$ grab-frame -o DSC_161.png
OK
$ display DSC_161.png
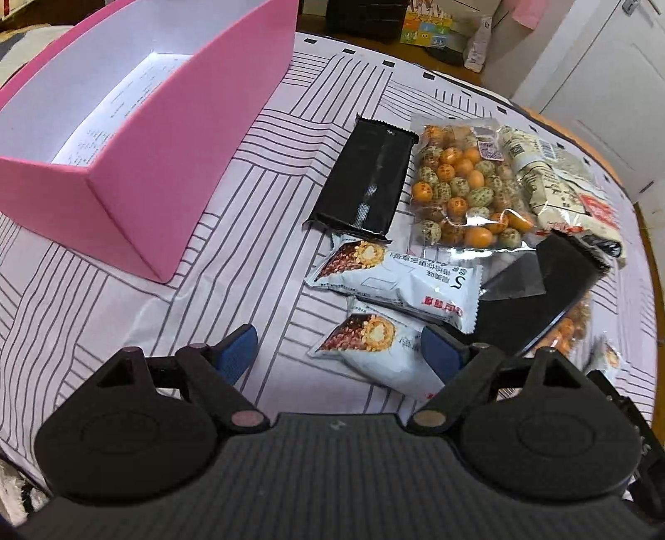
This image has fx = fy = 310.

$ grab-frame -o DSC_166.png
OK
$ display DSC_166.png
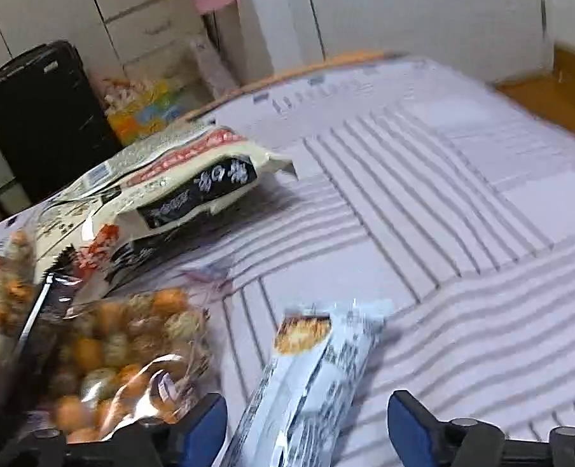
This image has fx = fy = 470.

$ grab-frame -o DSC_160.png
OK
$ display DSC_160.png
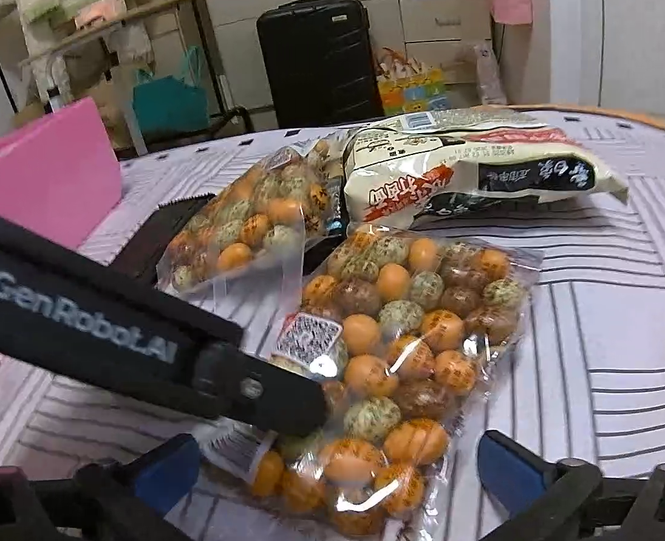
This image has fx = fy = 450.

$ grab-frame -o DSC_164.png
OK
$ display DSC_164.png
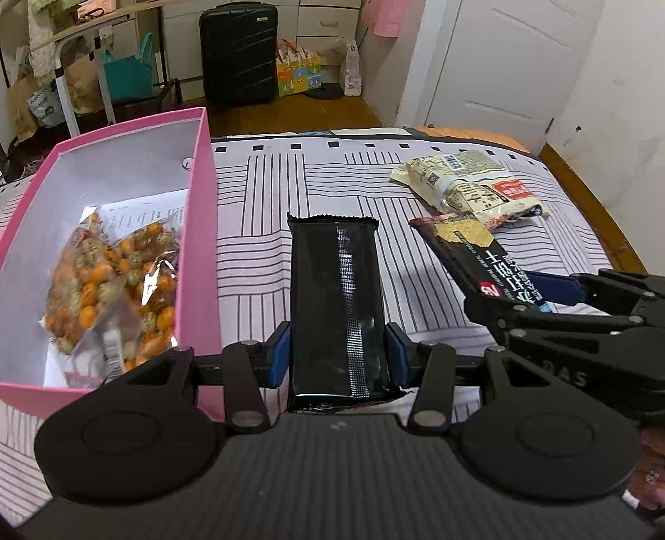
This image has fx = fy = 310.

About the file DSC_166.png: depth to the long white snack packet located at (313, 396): 5.5 inches
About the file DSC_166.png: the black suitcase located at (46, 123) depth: 52.6 inches
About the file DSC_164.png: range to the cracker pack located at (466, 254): 7.3 inches
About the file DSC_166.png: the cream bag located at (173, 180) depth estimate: 9.2 inches
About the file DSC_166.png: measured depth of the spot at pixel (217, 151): 9.7 inches
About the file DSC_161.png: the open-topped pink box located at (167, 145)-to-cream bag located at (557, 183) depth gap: 3.4 inches
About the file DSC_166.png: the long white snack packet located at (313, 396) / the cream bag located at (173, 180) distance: 5.5 inches
